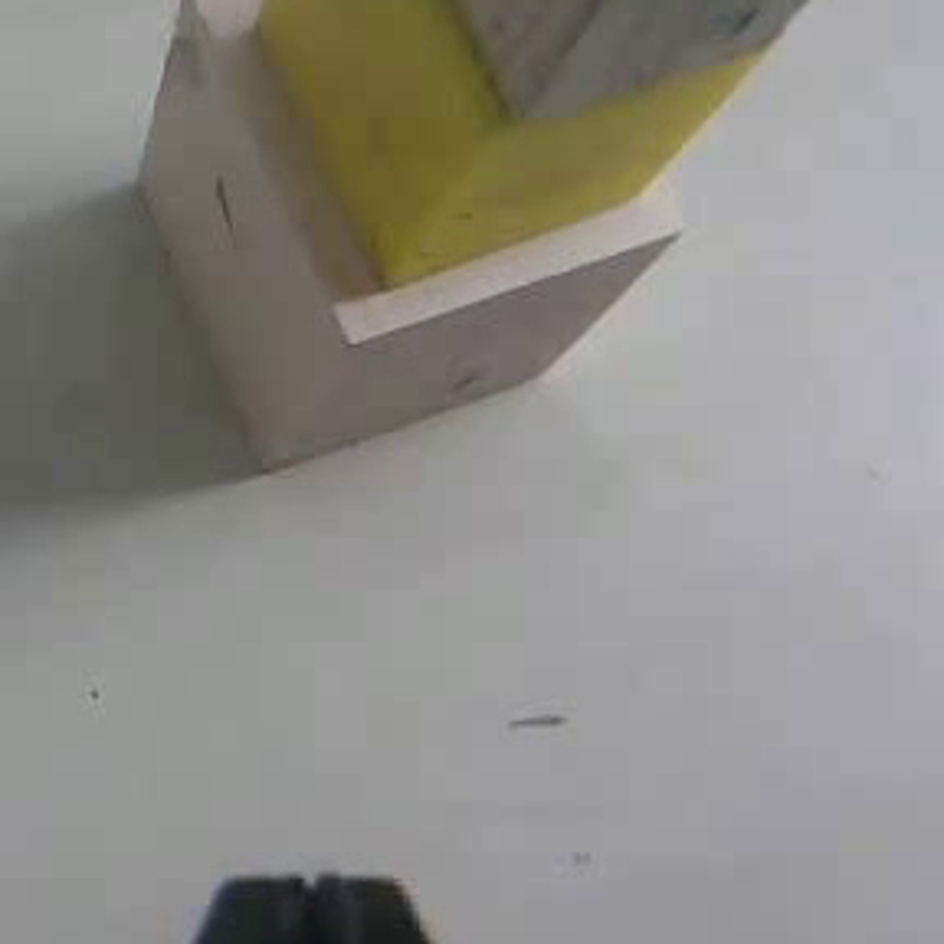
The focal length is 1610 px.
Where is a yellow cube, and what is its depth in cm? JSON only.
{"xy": [440, 181], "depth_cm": 28.0}
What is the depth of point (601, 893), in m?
0.373
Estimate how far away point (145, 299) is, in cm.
38.9
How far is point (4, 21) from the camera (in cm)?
40.1
